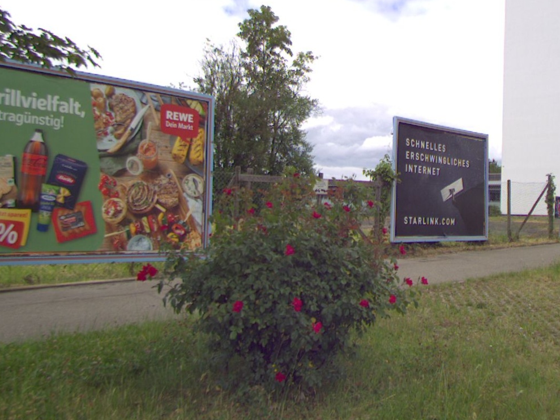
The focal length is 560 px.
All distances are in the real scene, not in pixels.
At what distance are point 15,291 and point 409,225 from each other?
325 inches

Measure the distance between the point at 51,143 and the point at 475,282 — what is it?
22.7 ft

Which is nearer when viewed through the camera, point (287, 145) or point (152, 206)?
point (152, 206)

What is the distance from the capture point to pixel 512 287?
8484 mm

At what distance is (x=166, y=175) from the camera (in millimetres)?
9677

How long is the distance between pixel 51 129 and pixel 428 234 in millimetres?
8561

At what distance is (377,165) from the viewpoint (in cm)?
1255

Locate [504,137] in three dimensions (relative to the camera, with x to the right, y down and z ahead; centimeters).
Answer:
(2000, -623, 4799)

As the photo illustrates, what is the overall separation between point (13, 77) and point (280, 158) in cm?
3361

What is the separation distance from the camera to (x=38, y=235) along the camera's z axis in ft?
28.3

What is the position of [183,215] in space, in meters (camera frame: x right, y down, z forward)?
(-1.62, 0.09, 9.88)

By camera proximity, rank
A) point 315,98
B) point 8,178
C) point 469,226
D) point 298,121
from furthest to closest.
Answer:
point 315,98 > point 298,121 > point 469,226 > point 8,178

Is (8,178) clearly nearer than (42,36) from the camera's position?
No

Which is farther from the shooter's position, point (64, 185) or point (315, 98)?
point (315, 98)

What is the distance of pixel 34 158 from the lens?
856 cm

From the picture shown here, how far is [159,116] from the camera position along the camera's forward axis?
9.63 m

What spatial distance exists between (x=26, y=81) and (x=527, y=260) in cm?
1002

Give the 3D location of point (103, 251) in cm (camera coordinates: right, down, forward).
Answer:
(-270, 62, 911)

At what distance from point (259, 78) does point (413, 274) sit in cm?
2741

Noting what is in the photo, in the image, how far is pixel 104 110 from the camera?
915cm

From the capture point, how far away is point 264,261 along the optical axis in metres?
4.12

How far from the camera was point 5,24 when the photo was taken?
4.14 meters

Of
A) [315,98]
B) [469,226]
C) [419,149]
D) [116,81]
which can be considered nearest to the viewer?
[116,81]
